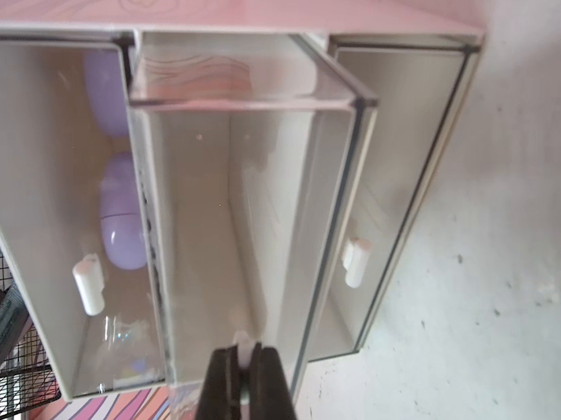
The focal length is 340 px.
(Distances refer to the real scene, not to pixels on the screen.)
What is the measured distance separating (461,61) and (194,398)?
0.442 feet

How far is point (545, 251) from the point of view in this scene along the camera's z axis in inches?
3.68

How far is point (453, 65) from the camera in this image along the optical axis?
10.5cm

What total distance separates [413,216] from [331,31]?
0.258 feet

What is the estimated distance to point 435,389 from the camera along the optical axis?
0.456 ft

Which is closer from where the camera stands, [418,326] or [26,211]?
[26,211]

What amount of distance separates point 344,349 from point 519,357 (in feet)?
0.314

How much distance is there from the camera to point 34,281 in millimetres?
115

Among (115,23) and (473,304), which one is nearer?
(115,23)

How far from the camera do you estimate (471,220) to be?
0.114 meters

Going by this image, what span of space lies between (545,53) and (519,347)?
73 mm

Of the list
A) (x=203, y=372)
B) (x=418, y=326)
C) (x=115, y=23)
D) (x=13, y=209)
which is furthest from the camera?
(x=418, y=326)

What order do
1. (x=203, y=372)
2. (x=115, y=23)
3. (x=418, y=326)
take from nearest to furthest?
(x=115, y=23), (x=203, y=372), (x=418, y=326)

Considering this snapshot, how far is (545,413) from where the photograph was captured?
0.099m

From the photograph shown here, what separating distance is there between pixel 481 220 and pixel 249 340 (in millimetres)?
77

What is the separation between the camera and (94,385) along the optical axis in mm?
152

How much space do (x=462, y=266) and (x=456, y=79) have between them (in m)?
0.056

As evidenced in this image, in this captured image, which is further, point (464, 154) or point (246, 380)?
point (464, 154)

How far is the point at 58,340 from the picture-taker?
0.134 meters

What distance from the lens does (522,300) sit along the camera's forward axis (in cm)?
10.1

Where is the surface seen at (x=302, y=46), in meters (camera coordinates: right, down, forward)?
(0.006, -0.042, 0.091)

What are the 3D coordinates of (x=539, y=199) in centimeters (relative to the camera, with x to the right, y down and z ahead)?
(6.5, -0.3, 9.3)

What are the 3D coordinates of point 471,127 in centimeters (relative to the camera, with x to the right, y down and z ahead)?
(5.9, -2.5, 11.0)
